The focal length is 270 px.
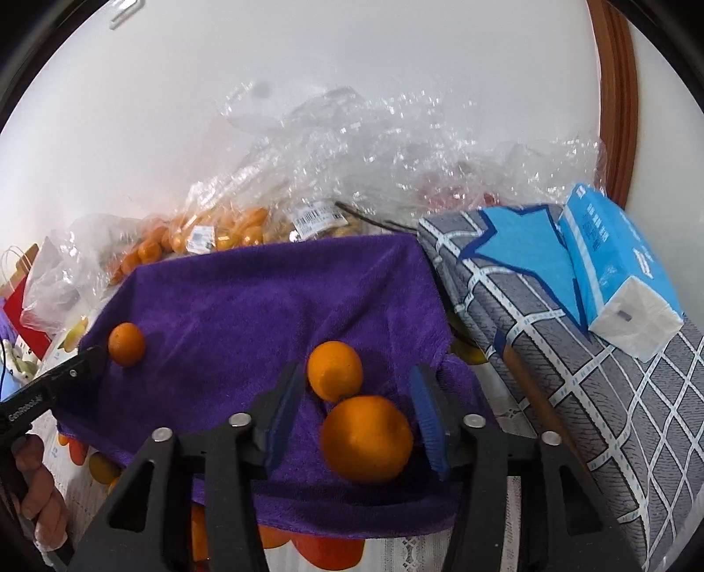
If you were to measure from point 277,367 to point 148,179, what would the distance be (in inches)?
17.44

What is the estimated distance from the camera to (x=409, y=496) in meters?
0.10

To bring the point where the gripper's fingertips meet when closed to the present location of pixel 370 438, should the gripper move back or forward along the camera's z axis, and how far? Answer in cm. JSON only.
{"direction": "back", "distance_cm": 2.6}

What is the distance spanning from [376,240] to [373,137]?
0.17 m

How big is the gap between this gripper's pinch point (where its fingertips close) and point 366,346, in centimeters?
5.2

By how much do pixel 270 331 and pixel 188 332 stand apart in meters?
0.08

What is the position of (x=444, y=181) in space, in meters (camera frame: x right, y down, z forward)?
(0.105, -0.142, 0.291)

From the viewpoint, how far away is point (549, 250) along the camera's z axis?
192mm

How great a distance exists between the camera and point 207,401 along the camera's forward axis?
0.16 metres

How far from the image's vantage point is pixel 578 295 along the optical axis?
158 mm

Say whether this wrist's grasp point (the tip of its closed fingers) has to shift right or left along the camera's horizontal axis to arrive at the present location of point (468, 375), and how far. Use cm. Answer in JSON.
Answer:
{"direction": "right", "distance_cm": 5.5}

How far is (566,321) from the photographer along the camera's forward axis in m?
0.14

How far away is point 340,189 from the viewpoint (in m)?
0.29

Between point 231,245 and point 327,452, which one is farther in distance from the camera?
point 231,245

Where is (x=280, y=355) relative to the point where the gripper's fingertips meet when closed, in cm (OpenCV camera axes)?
(-5.5, 0.3, 5.4)

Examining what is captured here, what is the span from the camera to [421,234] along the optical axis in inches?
8.33

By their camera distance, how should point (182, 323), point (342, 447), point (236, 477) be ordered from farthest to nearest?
point (182, 323) → point (342, 447) → point (236, 477)

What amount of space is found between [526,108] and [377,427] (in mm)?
443

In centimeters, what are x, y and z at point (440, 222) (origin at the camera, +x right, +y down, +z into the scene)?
(6.6, -6.1, 20.2)

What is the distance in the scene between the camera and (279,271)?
24.2cm

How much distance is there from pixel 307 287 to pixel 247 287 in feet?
0.21

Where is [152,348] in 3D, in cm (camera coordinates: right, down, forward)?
(-19.1, 4.6, 19.8)

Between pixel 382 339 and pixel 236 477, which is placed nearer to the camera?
pixel 236 477

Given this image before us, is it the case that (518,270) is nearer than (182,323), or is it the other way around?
(518,270)

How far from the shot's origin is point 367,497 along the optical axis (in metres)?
0.11

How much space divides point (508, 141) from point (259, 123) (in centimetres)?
35.6

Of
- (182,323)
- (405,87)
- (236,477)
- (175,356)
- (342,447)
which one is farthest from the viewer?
(405,87)
